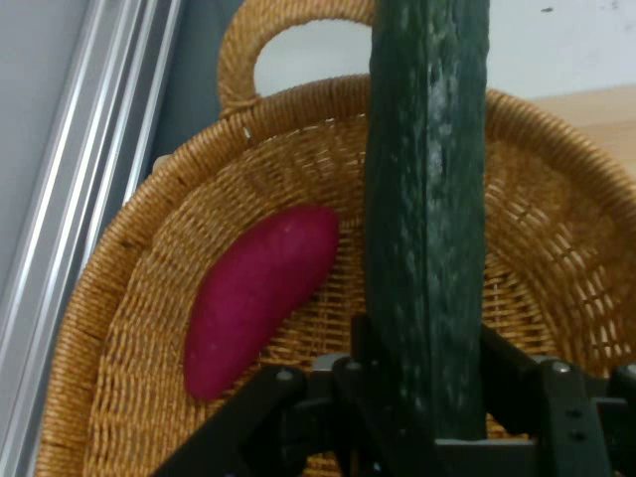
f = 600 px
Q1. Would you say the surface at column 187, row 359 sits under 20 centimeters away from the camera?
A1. No

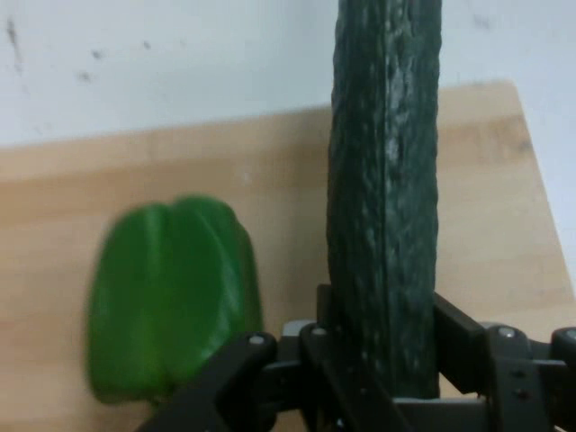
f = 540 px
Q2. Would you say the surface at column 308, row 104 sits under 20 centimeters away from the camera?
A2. No

